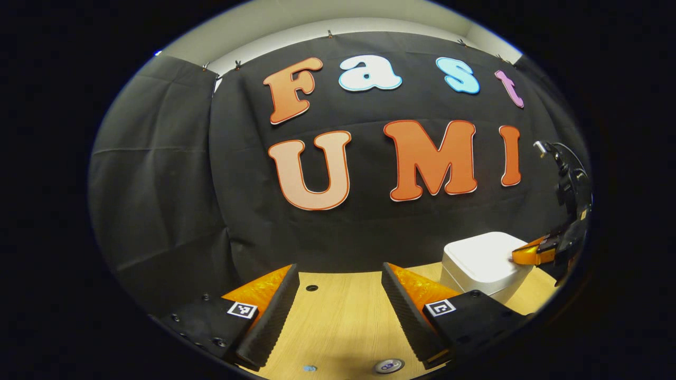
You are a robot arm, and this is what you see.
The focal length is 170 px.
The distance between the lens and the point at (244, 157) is 595 mm.
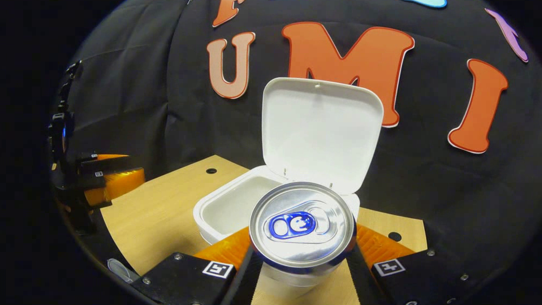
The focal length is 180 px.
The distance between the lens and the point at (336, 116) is 224 mm.
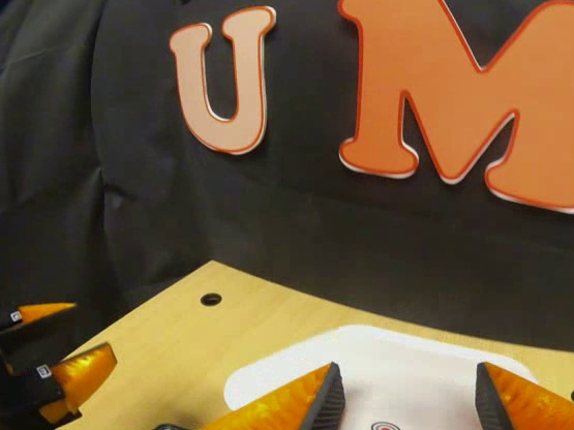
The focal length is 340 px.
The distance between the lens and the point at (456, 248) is 429 mm.
